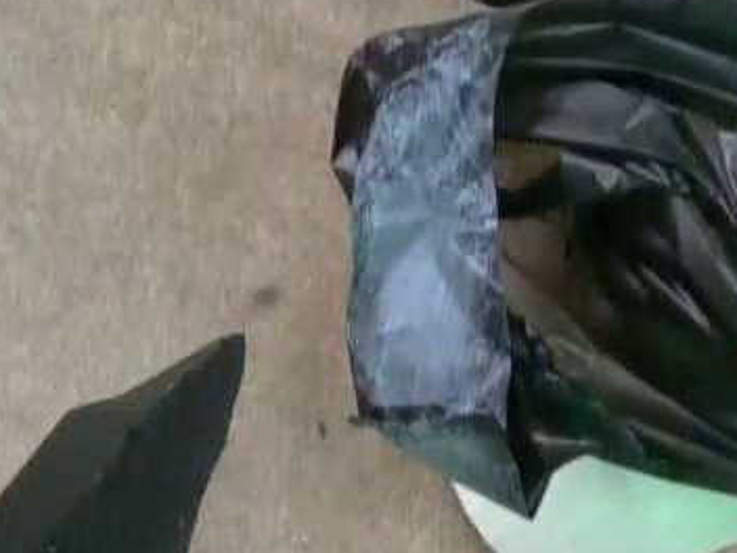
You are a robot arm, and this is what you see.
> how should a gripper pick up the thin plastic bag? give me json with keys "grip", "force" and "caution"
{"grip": "pinch a bunched fold of the plastic", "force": "gentle but firm", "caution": "lift slowly so it doesn't tear or slip"}
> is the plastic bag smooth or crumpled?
crumpled and creased
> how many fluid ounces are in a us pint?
16 us fluid ounces
> The carpet at (42, 168) or point (457, 434), farther from camera?
carpet at (42, 168)
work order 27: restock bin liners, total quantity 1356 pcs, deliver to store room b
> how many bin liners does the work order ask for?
the work order asks for 1356 pcs.
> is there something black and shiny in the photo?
yes, there's a shiny black plastic bag on the right.
